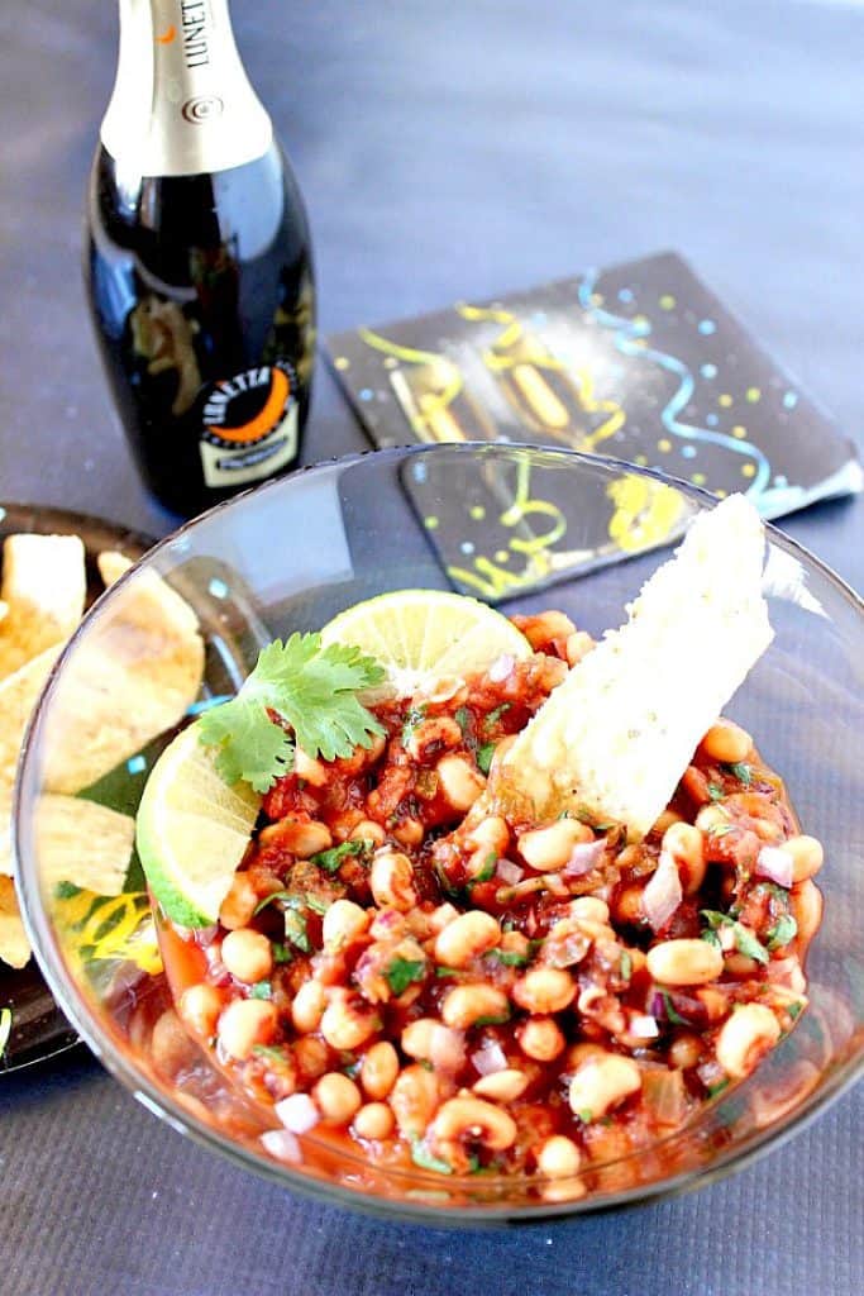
Along the camera's viewing axis, the tortilla chip @ (123, 686) is 42 centimeters out.
The range from the camera to the black-eyed pea @ (475, 1124) is 34 centimeters.
The tomato salsa @ (501, 943) is at a depth of 36 centimeters.
From the viewpoint of this photo, the diced red onion @ (662, 892) is 37 centimeters away.
